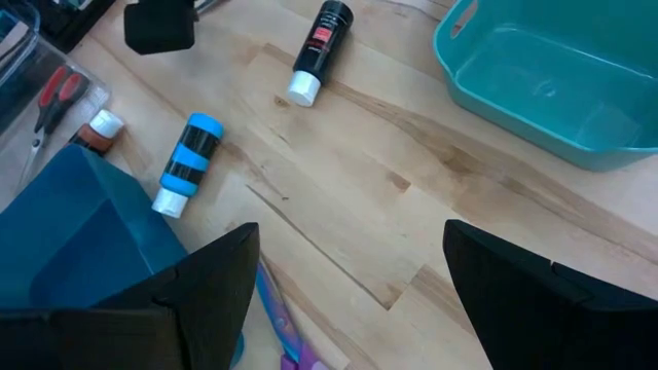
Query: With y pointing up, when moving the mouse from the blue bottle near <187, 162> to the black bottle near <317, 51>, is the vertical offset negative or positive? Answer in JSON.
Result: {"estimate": "positive"}
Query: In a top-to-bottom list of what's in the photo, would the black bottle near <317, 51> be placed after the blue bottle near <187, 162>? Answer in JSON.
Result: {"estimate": "no"}
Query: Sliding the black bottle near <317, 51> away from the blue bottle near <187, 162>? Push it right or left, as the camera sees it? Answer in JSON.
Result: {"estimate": "right"}
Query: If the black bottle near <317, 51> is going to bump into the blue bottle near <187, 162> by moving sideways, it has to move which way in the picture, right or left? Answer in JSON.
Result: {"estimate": "left"}
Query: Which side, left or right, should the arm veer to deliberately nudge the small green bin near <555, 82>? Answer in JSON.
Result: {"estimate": "right"}
